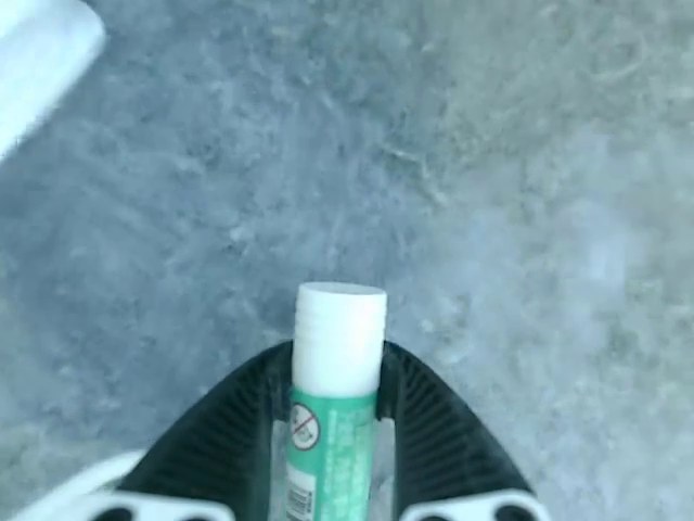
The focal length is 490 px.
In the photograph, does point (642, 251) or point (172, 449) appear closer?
point (172, 449)

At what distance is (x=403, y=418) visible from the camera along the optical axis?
0.330 feet

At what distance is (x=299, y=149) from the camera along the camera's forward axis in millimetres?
131

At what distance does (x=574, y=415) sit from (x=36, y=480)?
162mm

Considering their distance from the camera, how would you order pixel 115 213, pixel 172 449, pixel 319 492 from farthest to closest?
pixel 115 213
pixel 319 492
pixel 172 449

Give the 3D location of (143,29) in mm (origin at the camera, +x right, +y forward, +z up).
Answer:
(-56, 126, 59)

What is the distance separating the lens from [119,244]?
135 mm

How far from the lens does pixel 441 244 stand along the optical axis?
0.136m

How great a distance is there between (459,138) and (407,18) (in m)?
0.033

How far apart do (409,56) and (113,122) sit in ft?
0.262

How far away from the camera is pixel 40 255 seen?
0.445 ft

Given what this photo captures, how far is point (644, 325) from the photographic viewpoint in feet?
0.462

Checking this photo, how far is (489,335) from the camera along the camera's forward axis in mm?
141

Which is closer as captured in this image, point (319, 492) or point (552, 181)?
point (319, 492)

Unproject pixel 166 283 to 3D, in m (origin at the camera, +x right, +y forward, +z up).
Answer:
(-0.054, 0.137, -0.006)

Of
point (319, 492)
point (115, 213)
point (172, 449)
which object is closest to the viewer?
point (172, 449)

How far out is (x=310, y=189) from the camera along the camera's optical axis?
0.133 meters

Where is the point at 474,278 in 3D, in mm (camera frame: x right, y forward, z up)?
(32, 138, -5)

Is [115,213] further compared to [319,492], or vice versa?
[115,213]

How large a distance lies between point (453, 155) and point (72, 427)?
13.5 centimetres

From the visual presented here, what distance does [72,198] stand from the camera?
133 mm
